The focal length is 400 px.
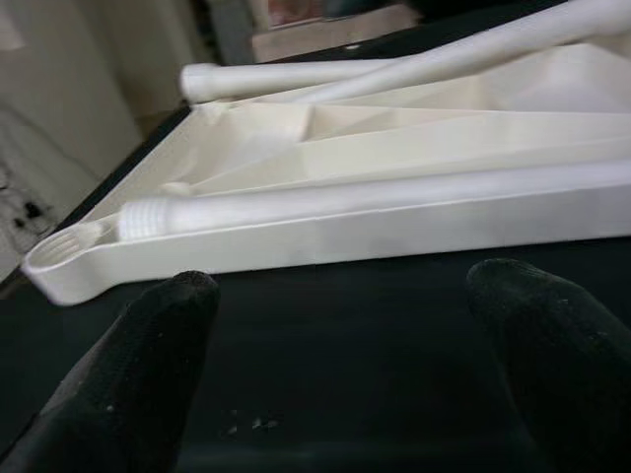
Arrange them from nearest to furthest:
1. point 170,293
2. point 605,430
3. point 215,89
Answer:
point 605,430, point 170,293, point 215,89

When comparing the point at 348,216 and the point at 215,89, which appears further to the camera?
the point at 215,89

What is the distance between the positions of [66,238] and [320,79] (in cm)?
28.2

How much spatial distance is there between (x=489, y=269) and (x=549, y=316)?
0.083 feet

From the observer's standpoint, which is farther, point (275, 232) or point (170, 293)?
point (275, 232)

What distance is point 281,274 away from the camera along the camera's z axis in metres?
0.221

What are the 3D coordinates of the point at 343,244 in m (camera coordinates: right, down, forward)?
(0.012, 0.004, 0.209)

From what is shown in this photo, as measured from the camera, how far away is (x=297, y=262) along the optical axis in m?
0.218

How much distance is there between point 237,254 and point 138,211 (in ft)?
0.205

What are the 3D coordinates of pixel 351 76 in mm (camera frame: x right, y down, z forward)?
(30, -158, 397)

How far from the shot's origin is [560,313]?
7.1cm

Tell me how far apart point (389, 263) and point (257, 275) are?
0.073 m

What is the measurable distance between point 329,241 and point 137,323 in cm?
14.2

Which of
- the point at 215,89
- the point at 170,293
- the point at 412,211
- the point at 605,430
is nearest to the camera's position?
the point at 605,430

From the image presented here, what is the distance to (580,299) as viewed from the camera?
0.073 m

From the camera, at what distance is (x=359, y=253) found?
0.212 meters

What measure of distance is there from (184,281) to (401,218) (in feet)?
0.417

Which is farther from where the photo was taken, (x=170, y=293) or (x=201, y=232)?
(x=201, y=232)

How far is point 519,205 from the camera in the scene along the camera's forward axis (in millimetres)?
184

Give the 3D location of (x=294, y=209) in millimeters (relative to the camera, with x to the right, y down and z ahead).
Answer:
(-14, -14, 210)

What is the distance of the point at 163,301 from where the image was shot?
3.10 inches

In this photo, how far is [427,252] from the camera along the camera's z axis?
0.680 ft

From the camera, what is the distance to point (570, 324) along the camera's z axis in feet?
0.224
